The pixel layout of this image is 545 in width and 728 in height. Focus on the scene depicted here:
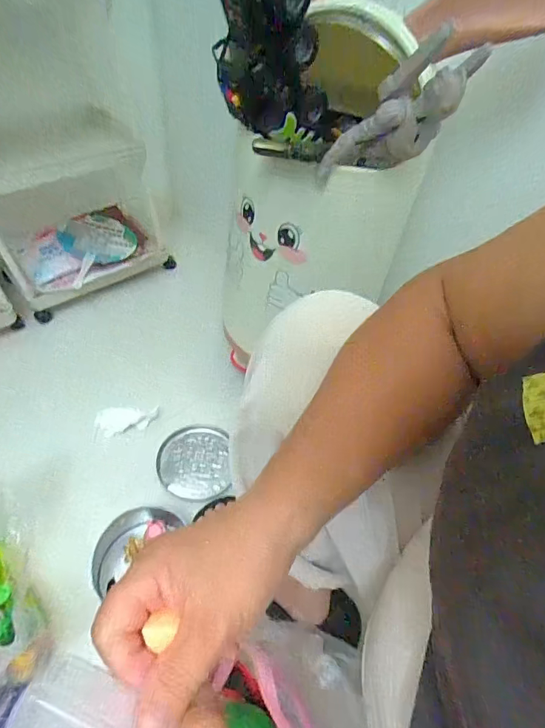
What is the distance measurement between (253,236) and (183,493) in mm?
416

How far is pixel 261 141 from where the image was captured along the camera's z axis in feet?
1.407

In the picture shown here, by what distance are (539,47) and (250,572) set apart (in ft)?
1.599

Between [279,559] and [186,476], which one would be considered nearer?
[279,559]

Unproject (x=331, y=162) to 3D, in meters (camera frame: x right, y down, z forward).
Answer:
(0.060, -0.204, 0.437)

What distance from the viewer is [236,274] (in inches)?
24.43

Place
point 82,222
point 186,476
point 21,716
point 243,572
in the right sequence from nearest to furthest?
point 243,572 → point 21,716 → point 186,476 → point 82,222

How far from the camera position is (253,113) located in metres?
0.469

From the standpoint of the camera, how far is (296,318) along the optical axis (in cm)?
39.9

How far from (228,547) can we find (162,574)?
0.034m

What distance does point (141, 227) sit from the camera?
1.037 meters

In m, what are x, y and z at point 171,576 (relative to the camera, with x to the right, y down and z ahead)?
(-0.050, 0.105, 0.213)

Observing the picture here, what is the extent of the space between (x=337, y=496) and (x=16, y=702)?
48.1 cm

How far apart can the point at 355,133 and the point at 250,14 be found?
0.164 meters

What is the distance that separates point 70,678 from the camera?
0.520 m

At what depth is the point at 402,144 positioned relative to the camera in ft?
1.388

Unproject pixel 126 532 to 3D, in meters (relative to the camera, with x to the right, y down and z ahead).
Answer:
(-0.215, 0.247, 0.636)

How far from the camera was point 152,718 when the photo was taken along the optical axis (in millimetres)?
187

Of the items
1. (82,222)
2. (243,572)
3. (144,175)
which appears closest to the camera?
(243,572)

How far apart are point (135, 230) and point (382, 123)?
80.4 centimetres

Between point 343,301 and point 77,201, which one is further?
point 77,201

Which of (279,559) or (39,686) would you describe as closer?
(279,559)

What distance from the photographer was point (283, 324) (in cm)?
39.8
